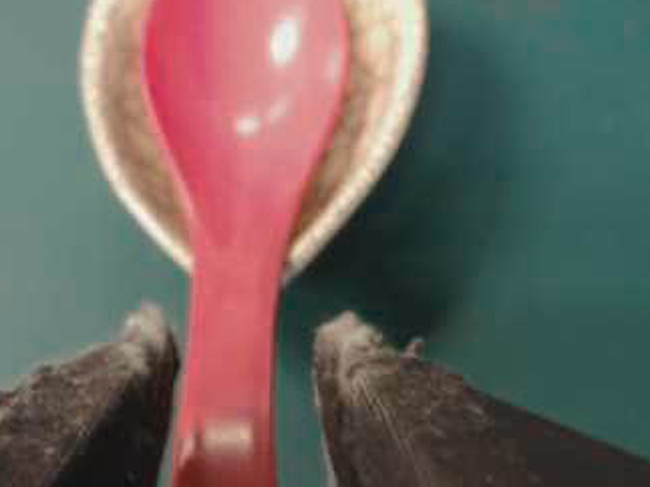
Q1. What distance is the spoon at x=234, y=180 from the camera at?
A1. The spoon at x=234, y=180 sits about 0.225 metres away.

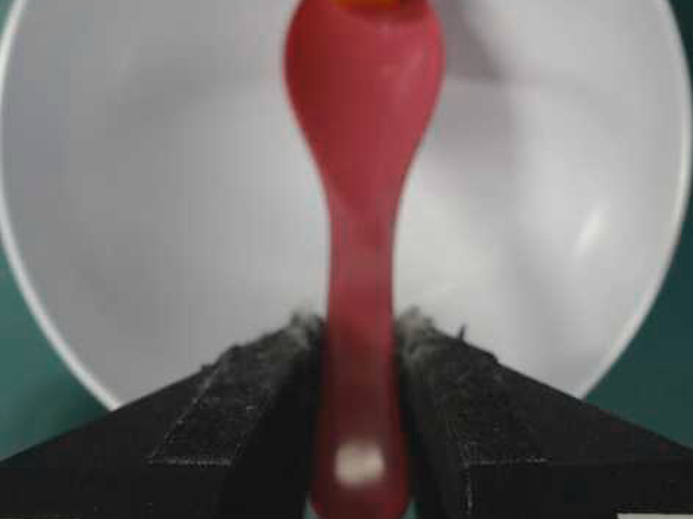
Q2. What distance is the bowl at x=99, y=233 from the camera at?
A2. The bowl at x=99, y=233 sits about 0.236 metres away.

